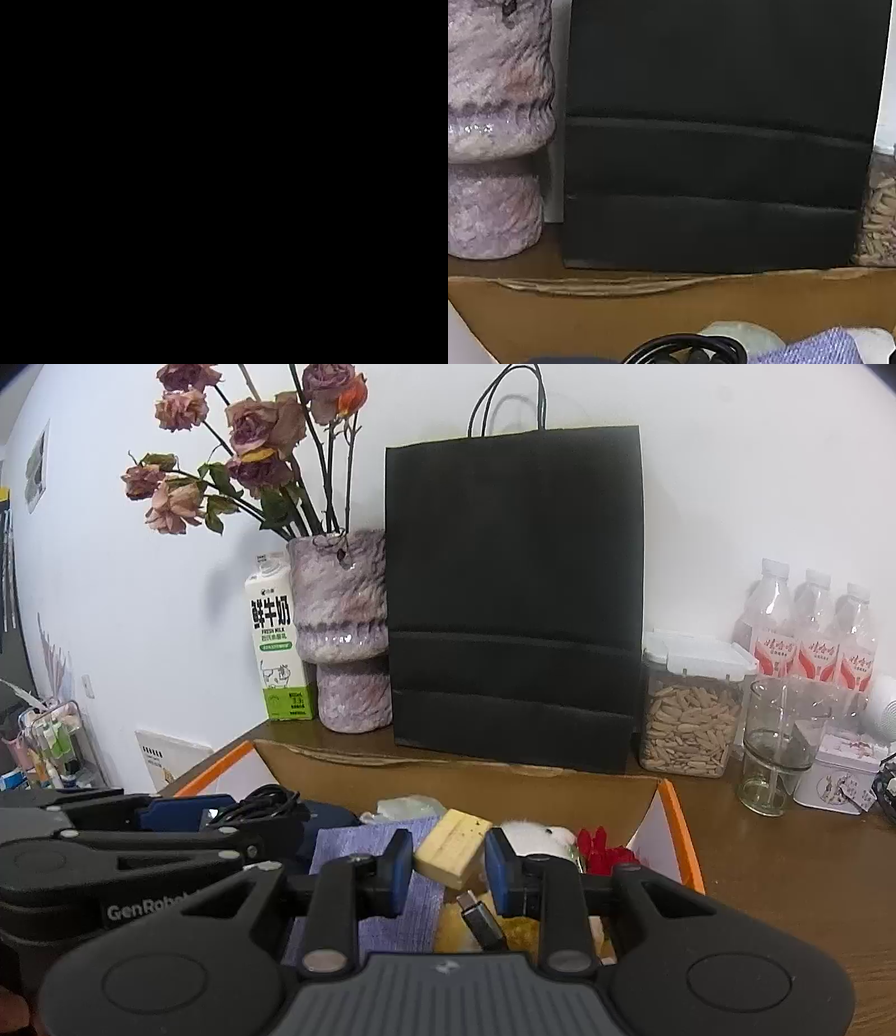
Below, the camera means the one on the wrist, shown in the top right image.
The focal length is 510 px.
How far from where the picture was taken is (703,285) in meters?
0.28

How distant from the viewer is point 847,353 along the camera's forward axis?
0.687 ft

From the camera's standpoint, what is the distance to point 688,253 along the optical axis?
0.43 meters

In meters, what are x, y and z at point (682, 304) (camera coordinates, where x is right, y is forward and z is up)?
(0.006, 0.280, -0.069)

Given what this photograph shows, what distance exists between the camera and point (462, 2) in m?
0.34

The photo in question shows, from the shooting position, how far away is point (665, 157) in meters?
0.41

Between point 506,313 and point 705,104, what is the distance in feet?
0.73

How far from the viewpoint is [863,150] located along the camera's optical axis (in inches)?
16.08

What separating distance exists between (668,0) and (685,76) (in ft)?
0.20

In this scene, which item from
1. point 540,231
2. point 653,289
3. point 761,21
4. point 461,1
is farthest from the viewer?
point 540,231

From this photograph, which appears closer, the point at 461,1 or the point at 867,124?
the point at 461,1

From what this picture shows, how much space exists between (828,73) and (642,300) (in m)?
0.24

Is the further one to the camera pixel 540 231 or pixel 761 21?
pixel 540 231

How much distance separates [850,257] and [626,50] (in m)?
0.28

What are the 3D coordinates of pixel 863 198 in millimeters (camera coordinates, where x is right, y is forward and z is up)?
(174, 440, -12)

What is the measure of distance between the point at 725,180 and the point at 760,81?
0.282ft

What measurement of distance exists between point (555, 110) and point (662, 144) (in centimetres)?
11.1

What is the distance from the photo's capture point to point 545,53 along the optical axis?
16.22 inches

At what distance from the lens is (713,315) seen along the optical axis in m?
0.29

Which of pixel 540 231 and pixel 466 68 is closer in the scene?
pixel 466 68

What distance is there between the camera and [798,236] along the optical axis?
0.43 meters

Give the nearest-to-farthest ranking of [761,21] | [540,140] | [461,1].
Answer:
[461,1] < [761,21] < [540,140]

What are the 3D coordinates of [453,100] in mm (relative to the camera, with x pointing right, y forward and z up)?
(-167, 363, 67)
